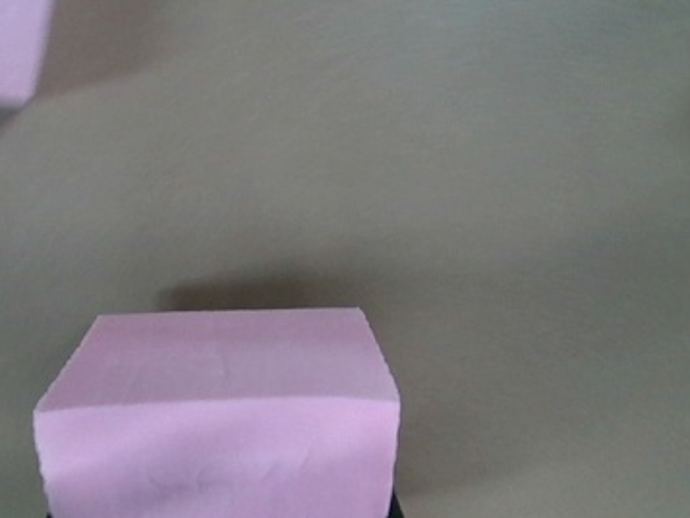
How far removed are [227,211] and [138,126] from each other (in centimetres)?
3.1

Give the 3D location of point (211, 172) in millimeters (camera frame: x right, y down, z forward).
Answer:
(-34, -22, 186)

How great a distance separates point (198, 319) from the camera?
164 millimetres

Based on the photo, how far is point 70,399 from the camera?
12.1 centimetres

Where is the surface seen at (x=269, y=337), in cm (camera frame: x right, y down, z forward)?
(-1.6, 1.6, 15.3)

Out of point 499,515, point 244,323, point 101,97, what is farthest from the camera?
point 499,515

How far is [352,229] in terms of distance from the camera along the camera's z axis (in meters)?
0.190

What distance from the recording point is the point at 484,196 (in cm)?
19.0

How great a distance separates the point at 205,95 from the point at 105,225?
42 mm

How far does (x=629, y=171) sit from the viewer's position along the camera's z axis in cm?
19.1

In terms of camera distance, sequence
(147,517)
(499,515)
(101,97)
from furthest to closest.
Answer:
(499,515), (101,97), (147,517)

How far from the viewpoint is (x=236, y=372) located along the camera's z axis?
0.438 ft

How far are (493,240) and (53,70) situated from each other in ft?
0.389

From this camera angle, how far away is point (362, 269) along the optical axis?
0.629 ft

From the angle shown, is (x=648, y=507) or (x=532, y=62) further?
(x=648, y=507)

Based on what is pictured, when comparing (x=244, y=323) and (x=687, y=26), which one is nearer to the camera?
(x=244, y=323)

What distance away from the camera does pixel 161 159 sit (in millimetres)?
185

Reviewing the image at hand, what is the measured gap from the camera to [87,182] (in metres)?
0.186

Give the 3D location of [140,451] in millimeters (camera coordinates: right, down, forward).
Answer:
(-34, 32, 121)

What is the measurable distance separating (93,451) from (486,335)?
0.109 meters

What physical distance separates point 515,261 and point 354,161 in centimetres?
4.8

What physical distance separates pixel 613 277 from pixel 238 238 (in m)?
0.095
